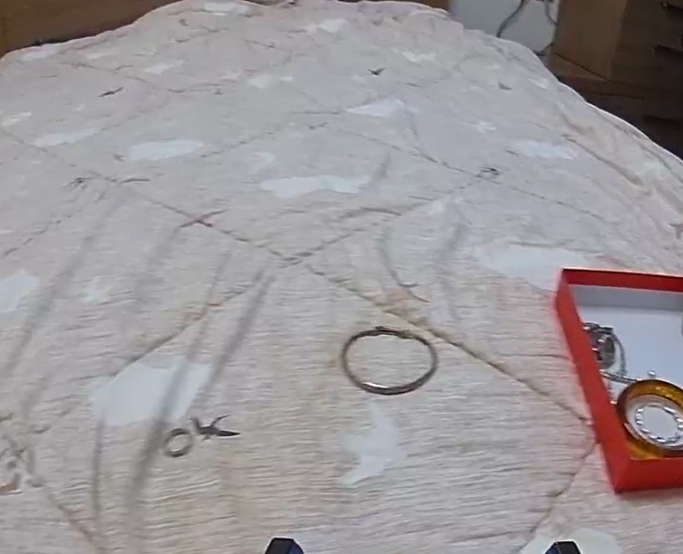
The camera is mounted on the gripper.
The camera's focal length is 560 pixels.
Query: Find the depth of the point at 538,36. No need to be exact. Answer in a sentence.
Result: Along the camera's viewing axis, the point at 538,36 is 1.92m out.
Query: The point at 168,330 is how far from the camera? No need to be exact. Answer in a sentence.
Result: The z-distance from the camera to the point at 168,330 is 0.44m.
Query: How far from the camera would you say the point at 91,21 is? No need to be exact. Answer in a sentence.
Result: The point at 91,21 appears at a camera distance of 1.55m.
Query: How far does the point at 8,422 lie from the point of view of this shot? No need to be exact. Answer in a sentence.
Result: The picture puts the point at 8,422 at a depth of 0.36m.
